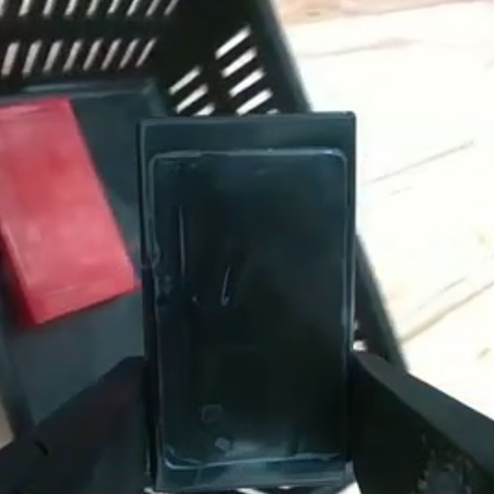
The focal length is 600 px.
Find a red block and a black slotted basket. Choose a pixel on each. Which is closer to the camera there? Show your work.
Red block: at (17, 143), depth ≈ 16.6 cm
Black slotted basket: at (128, 28), depth ≈ 18.7 cm
Depths: 16.6 < 18.7
Answer: red block
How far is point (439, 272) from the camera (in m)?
0.286
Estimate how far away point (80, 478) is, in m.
0.063
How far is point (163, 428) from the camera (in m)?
0.098
